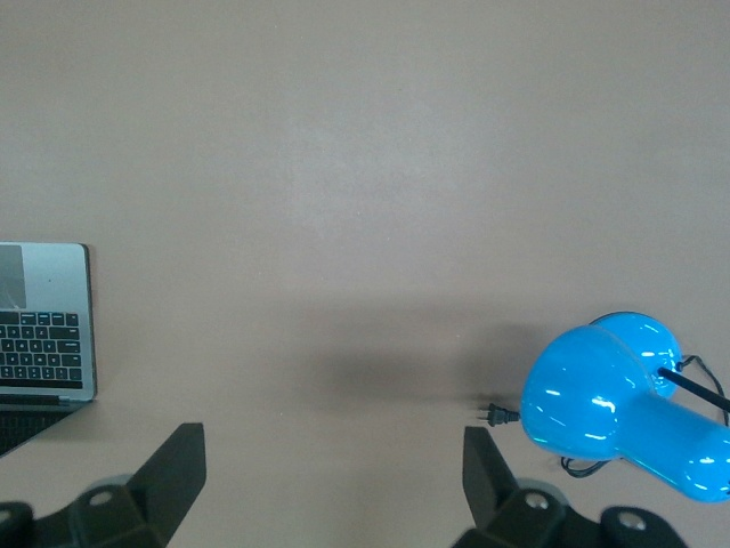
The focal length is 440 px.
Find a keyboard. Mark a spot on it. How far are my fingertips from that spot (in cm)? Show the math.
Where the fingertips would meet: at (338, 436), depth ≈ 16.4 cm
Keyboard: at (39, 341), depth ≈ 57.8 cm
Ahead = object depth − fingertip depth = 57.8 − 16.4 = 41.4 cm
Right of the fingertips ≈ -42.4 cm
Down from the fingertips ≈ 2.8 cm
Straight-line distance = √(ahead² + right² + down²) = √(41.4² + (-42.4)² + 2.8²) = 59.3 cm
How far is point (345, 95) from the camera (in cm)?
53.8
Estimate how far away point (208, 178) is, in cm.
55.6
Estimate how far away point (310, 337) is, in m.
0.576
